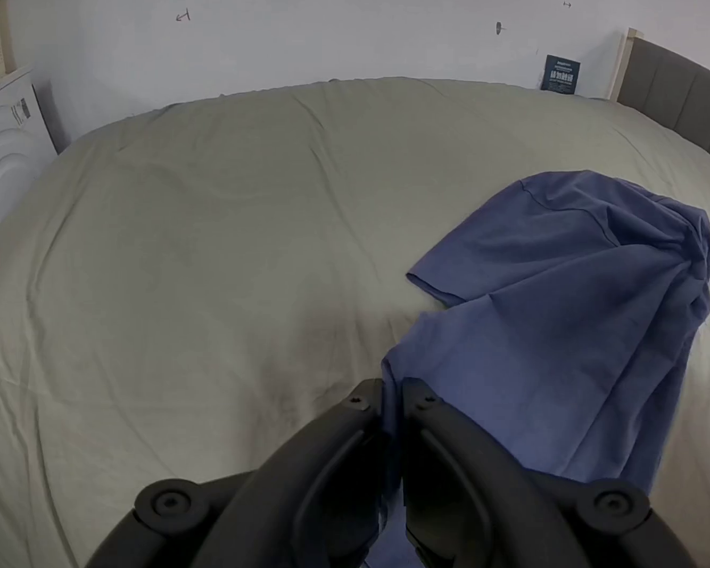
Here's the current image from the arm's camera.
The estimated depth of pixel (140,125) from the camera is 59.1 cm.
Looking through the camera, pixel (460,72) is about 76.6 cm away.
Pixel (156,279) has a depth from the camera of 26.6 cm.
